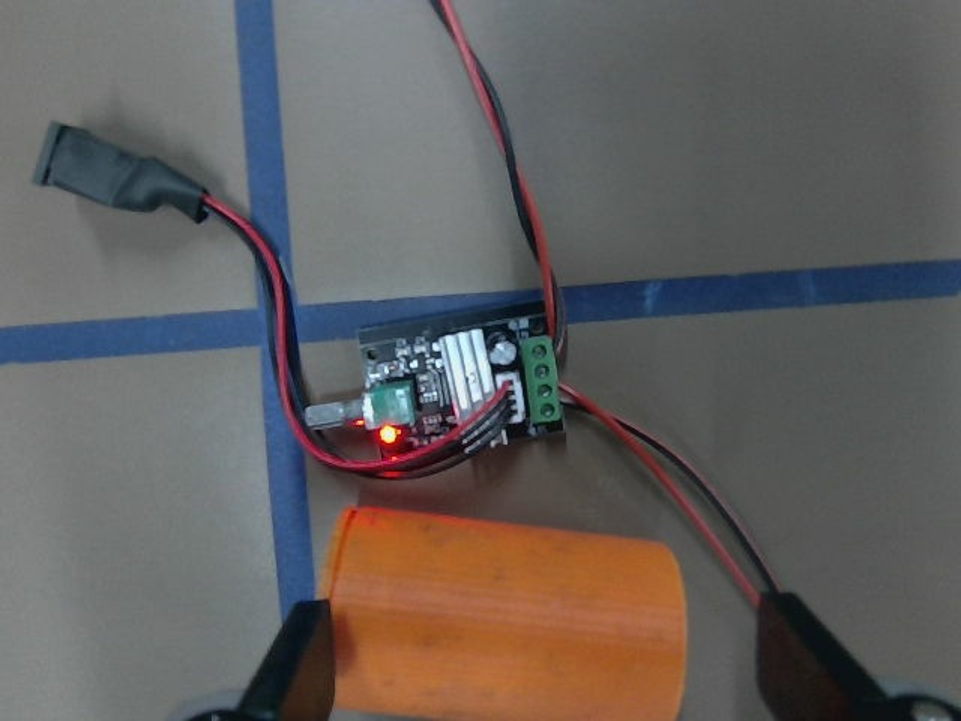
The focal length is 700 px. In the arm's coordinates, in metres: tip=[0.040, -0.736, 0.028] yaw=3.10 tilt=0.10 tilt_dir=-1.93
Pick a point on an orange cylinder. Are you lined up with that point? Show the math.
Orange cylinder: at (469, 619)
Where the gripper would land: (538, 613)
Error right in the image: about -0.016 m
Error up in the image: about 0.002 m
Image right, in the arm's axes = (cos(yaw), sin(yaw)) = (cos(3.10), sin(3.10)) = (-0.999, 0.042)
Image up, in the arm's axes = (-sin(yaw), cos(yaw)) = (-0.042, -0.999)
Move = error right * image right + error up * image up = -0.016 * (-0.999, 0.042) + 0.002 * (-0.042, -0.999) = (0.016, -0.003) m
Goal = tip + move = (0.040, -0.736) + (0.016, -0.003) = (0.056, -0.739) m
Distance to move = sqrt(0.016^2 + (-0.003)^2) = 0.016 m
Lined up (within 0.02 m)? 0.016 < 0.02, so yes
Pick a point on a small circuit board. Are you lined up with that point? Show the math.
Small circuit board: at (436, 368)
Where the gripper would land: (538, 613)
Error right in the image: about -0.024 m
Error up in the image: about 0.055 m
Image right, in the arm's axes = (cos(yaw), sin(yaw)) = (cos(3.10), sin(3.10)) = (-0.999, 0.042)
Image up, in the arm's axes = (-sin(yaw), cos(yaw)) = (-0.042, -0.999)
Move = error right * image right + error up * image up = -0.024 * (-0.999, 0.042) + 0.055 * (-0.042, -0.999) = (0.022, -0.056) m
Goal = tip + move = (0.040, -0.736) + (0.022, -0.056) = (0.062, -0.792) m
Distance to move = sqrt(0.022^2 + (-0.056)^2) = 0.060 m
Lined up (within 0.02 m)? 0.060 >= 0.02, so no
